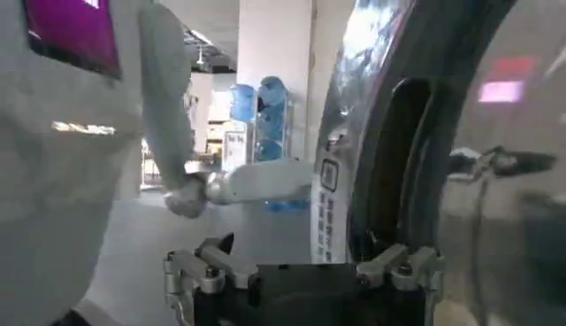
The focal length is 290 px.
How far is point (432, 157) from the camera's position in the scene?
179 millimetres

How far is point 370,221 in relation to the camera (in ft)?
0.58

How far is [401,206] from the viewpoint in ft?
0.61

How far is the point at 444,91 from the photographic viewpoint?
0.559 feet

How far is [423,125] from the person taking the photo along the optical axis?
0.577 ft

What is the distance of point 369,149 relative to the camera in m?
0.17

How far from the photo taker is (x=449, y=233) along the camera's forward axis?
0.18m

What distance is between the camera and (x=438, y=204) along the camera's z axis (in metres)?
0.18

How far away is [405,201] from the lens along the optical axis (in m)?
0.18
